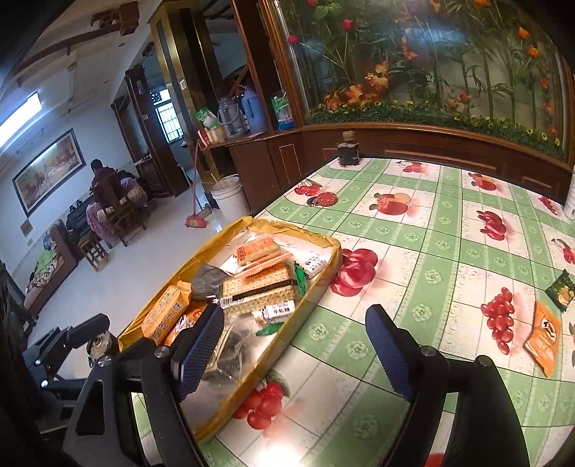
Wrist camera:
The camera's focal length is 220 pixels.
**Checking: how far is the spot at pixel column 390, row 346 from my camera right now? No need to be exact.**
80 millimetres

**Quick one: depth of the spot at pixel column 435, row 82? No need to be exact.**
717 millimetres

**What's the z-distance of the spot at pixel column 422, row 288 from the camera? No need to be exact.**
230 millimetres

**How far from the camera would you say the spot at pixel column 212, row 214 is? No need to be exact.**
2279 millimetres

